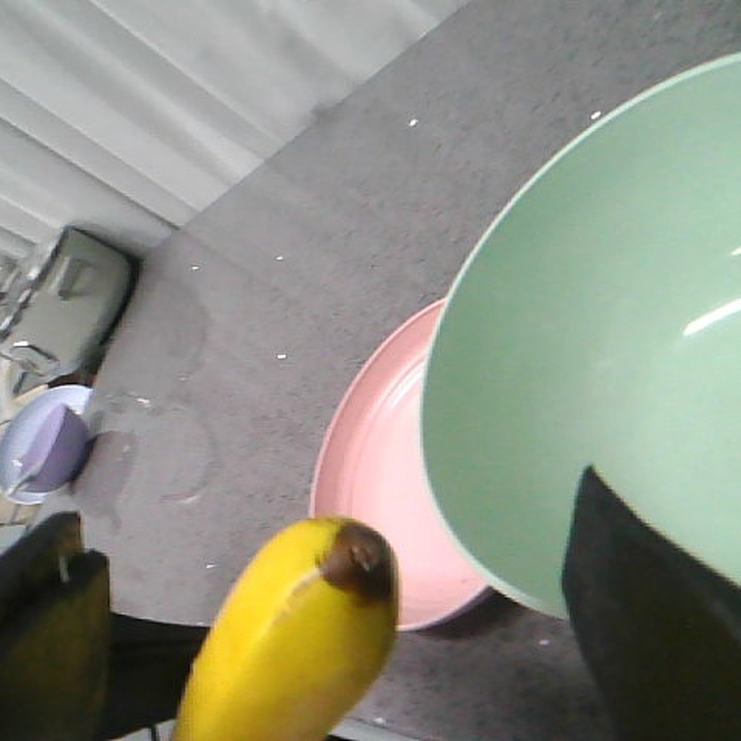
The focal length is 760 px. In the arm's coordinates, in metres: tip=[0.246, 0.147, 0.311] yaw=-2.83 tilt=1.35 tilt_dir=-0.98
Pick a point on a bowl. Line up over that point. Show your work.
Bowl: at (627, 309)
Going straight down, the gripper lands: right of the picture
Gap right in the picture ≈ 0.003 m
Gap up in the picture ≈ 0.191 m
Picture right, in the arm's axes = (cos(yaw), sin(yaw)) = (cos(-2.83), sin(-2.83)) = (-0.952, -0.307)
Picture up, in the arm's axes = (-sin(yaw), cos(yaw)) = (0.307, -0.952)
Move = gap right × picture right + gap up × picture up = 0.003 × (-0.952, -0.307) + 0.191 × (0.307, -0.952) = (0.056, -0.183) m
New position = tip + move = (0.246, 0.147) + (0.056, -0.183) = (0.302, -0.036) m
Length of the move = √(0.056² + (-0.183)²) = 0.191 m
Lined up to begin with (within 0.02 m)? 0.191 ≥ 0.02, so no
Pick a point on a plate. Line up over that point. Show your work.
Plate: at (375, 462)
Going straight down, the gripper lands: right of the picture
Gap right in the picture ≈ -0.186 m
Gap up in the picture ≈ 0.251 m
Picture right, in the arm's axes = (cos(yaw), sin(yaw)) = (cos(-2.83), sin(-2.83)) = (-0.952, -0.307)
Picture up, in the arm's axes = (-sin(yaw), cos(yaw)) = (0.307, -0.952)
Move = gap right × picture right + gap up × picture up = -0.186 × (-0.952, -0.307) + 0.251 × (0.307, -0.952) = (0.254, -0.182) m
New position = tip + move = (0.246, 0.147) + (0.254, -0.182) = (0.500, -0.035) m
Length of the move = √(0.254² + (-0.182)²) = 0.312 m
Lined up to begin with (within 0.02 m)? 0.312 ≥ 0.02, so no
